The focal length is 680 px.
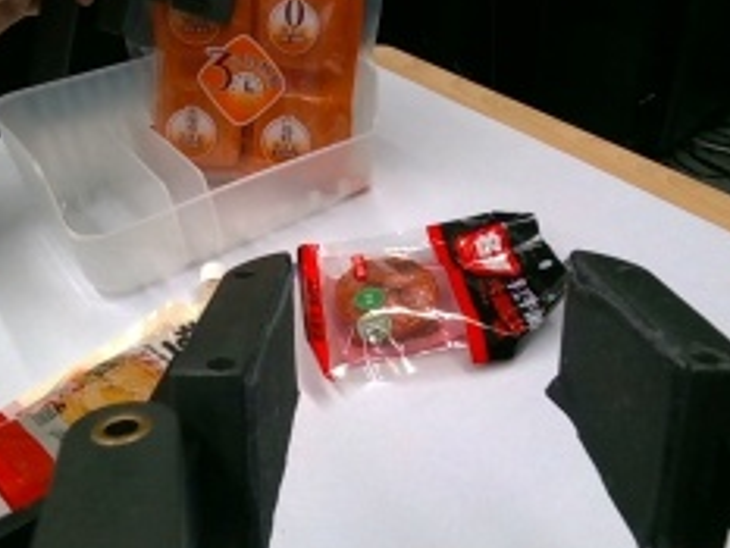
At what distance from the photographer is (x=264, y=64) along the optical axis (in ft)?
1.542

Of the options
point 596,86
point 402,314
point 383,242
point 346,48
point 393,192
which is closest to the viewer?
point 402,314

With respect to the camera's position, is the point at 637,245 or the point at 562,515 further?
the point at 637,245

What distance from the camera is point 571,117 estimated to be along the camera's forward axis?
1788mm

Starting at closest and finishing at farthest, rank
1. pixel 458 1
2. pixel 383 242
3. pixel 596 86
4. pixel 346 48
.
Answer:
1. pixel 383 242
2. pixel 346 48
3. pixel 458 1
4. pixel 596 86

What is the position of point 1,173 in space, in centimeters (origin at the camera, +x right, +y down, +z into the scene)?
(-29.5, -8.2, 55.1)

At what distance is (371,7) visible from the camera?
0.460 m

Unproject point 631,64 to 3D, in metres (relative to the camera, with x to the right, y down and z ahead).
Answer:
(0.640, -0.506, 1.614)

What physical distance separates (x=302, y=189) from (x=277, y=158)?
3.9 cm

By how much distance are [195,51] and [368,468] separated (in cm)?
31.2

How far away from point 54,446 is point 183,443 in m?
0.272

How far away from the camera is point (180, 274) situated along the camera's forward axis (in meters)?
0.438

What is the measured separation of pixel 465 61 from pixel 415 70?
0.988 metres

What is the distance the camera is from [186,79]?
477 mm

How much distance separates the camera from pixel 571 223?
466mm

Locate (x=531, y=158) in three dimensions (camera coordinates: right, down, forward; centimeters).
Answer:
(13.3, -9.3, 54.1)

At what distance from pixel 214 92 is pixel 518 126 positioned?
276 millimetres

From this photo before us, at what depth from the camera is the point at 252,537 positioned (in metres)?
0.076

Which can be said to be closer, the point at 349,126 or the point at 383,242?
the point at 383,242

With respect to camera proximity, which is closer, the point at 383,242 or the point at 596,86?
the point at 383,242

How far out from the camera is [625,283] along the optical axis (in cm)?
8.9

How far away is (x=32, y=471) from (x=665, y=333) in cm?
29.3

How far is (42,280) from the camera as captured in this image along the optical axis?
440mm
